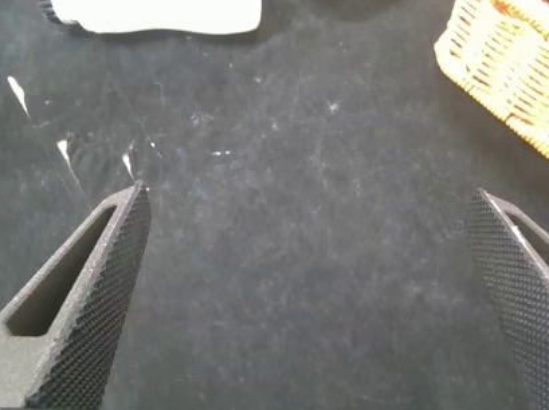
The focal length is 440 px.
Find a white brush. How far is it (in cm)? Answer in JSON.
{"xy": [164, 4], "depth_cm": 28.3}
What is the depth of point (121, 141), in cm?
27.3
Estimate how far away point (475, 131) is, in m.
0.248
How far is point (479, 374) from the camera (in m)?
0.198
